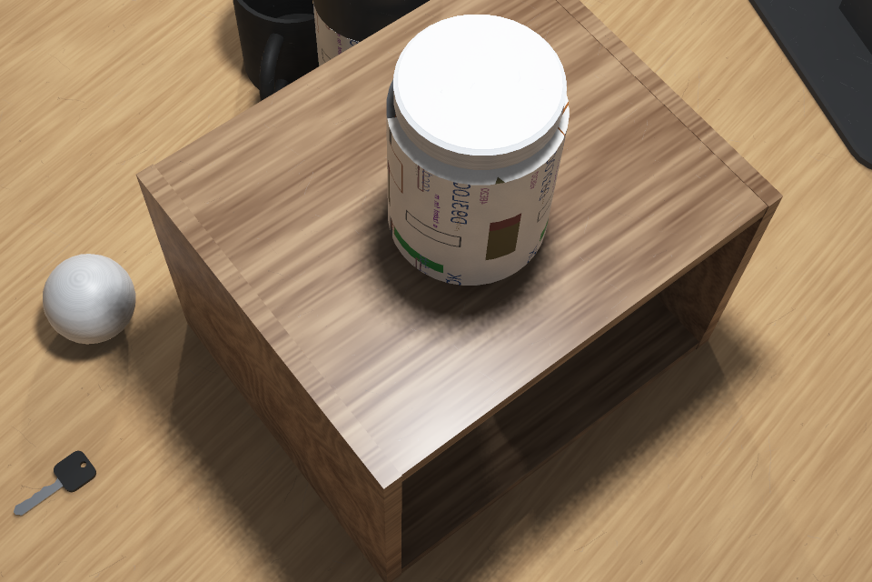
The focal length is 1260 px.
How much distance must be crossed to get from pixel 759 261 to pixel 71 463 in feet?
1.529

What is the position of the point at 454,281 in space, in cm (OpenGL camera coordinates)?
(0.9, 0.5, -62.2)

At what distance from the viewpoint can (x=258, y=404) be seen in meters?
0.757

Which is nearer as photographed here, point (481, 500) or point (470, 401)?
point (470, 401)

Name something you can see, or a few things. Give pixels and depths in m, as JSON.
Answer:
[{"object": "key", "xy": [65, 478], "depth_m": 0.763}]

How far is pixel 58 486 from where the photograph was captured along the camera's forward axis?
0.761 meters

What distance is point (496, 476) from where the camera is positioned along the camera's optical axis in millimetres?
763

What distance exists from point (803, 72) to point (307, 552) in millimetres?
493

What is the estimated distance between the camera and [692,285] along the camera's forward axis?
773 mm

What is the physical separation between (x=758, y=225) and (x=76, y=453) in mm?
427

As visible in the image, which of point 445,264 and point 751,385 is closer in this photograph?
point 445,264

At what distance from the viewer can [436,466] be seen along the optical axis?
0.765 meters

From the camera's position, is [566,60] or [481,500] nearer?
[566,60]

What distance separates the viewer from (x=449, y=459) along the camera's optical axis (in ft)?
2.517

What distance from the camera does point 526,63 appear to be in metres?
0.547

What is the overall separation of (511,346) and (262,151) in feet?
0.560

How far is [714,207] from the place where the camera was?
2.152ft

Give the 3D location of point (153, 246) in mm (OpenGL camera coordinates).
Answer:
(-189, 30, -841)
